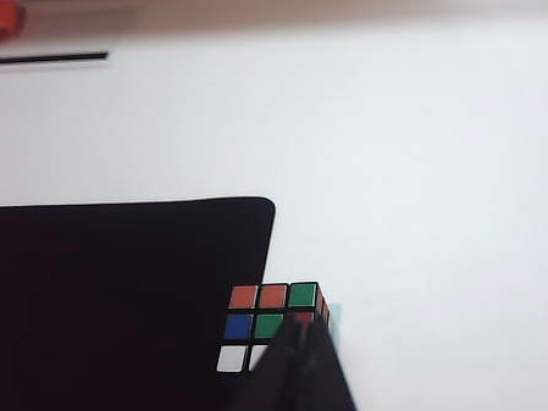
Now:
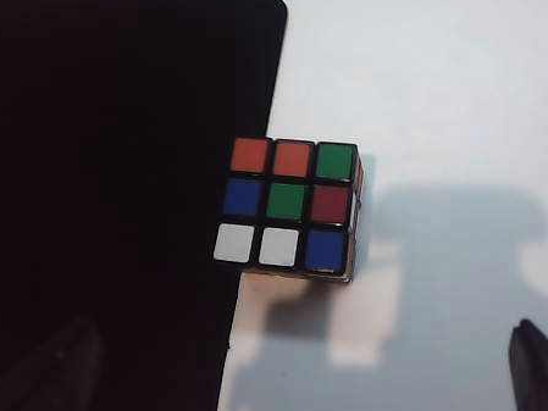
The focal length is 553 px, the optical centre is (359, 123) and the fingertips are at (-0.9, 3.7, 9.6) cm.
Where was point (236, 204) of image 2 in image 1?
[233, 331]
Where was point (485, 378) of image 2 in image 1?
out of view
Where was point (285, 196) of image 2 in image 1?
[267, 322]
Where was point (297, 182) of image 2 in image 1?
[275, 312]
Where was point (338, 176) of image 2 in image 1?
[305, 304]
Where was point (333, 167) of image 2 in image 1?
[301, 299]
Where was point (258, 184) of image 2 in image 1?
[248, 316]
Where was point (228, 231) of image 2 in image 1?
[227, 350]
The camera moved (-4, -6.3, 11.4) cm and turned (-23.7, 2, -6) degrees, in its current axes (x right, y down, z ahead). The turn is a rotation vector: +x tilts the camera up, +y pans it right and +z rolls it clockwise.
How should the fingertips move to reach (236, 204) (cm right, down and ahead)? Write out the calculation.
Match in image 1: (233, 331)
Lens distortion: small
With the camera's turn undone = (233, 331) rotated by (23.7, -2, 6) degrees = (212, 80)
Disparity in y = 80 - 204 = -124 px
Pixels from centre = 80 - 123 = -43 px
Depth = (focal length · move down - pixels from centre · move ahead) / disparity = (553 · (-6.3) - (-43) · 11.4) / (-124) = (-3483.9 - (-490.2)) / (-124) = -2993.7 / (-124) = 24.1 cm
Right of the camera = (x - centre x) · depth / focal length = (236 - 359) · 24.1 / 553 = -5.4 cm
Down from the camera = (y - centre y) · depth / focal length = (204 - 123) · 24.1 / 553 = 3.5 cm
From the fingertips = (right, down, depth) - fingertips = (-5.4, 3.5, 24.1) - (-0.9, 3.7, 9.6) = (-4.5, -0.2, 14.5) cm
Between the fingers? no
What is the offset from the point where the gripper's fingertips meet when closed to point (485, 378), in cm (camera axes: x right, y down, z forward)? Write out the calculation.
Match in image 1: out of view, so can't triangulate
Depth ≈ 26.4 cm
Right of the camera = (x - centre x) · depth / focal length = (485 - 359) · 26.4 / 553 = 6.0 cm
Down from the camera = (y - centre y) · depth / focal length = (378 - 123) · 26.4 / 553 = 12.2 cm
From the fingertips = (right, down, depth) - fingertips = (6.0, 12.2, 26.4) - (-0.9, 3.7, 9.6) = (6.9, 8.5, 16.8) cm
Between the fingers? no
